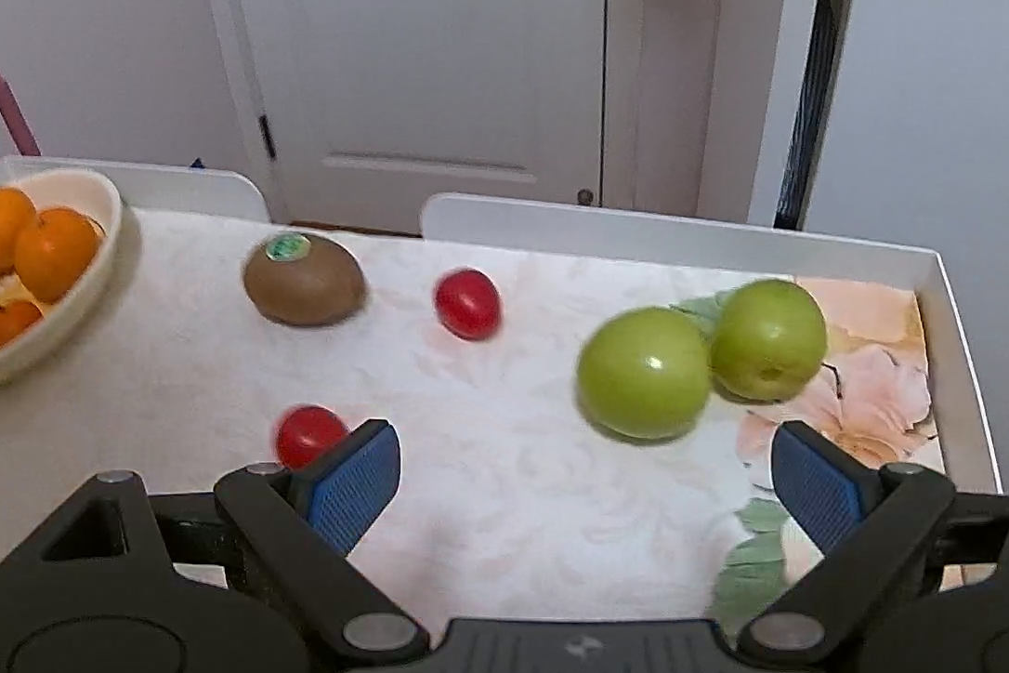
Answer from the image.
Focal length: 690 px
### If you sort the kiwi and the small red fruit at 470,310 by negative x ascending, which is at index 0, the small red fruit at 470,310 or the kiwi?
the small red fruit

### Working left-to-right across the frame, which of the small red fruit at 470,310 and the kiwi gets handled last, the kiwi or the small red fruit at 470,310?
the small red fruit

